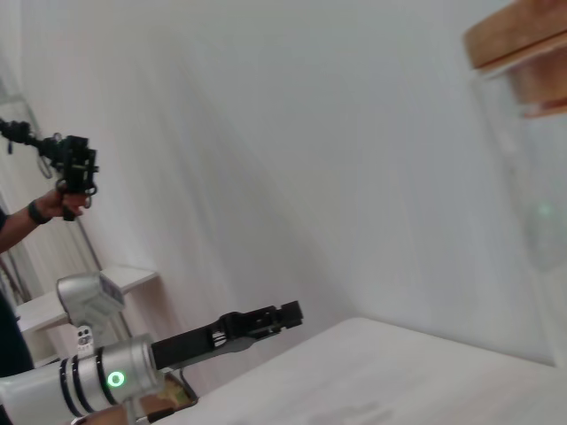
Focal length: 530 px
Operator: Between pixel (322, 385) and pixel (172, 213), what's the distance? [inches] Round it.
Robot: 35 inches
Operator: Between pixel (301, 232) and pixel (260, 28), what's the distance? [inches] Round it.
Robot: 14 inches
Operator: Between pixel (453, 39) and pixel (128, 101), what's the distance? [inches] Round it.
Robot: 43 inches
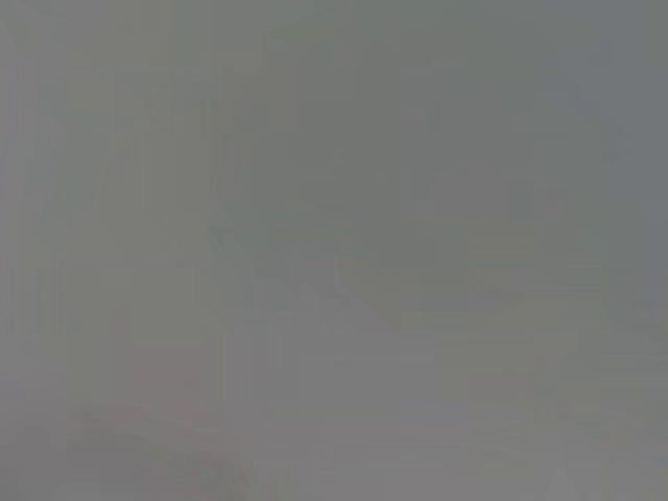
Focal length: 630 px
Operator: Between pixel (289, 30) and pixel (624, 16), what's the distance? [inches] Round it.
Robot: 7 inches
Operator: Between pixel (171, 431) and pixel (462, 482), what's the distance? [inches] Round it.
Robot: 7 inches
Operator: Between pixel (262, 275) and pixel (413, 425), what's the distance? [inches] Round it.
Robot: 5 inches
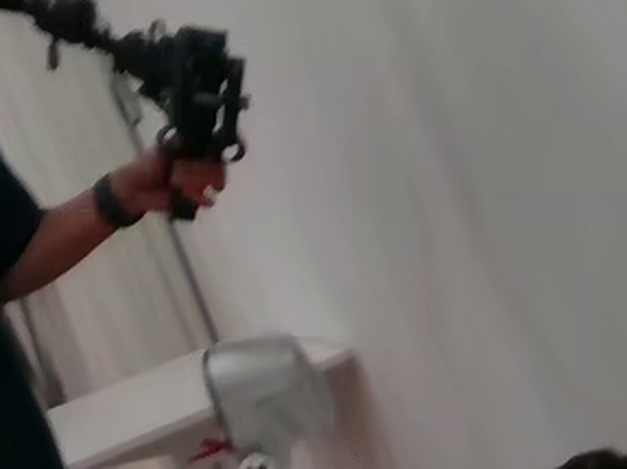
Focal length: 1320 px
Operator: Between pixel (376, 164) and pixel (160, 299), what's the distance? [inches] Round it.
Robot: 75 inches
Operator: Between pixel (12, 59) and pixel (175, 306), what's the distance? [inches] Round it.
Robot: 30 inches
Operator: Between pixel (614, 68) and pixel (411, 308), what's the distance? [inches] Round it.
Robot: 27 inches
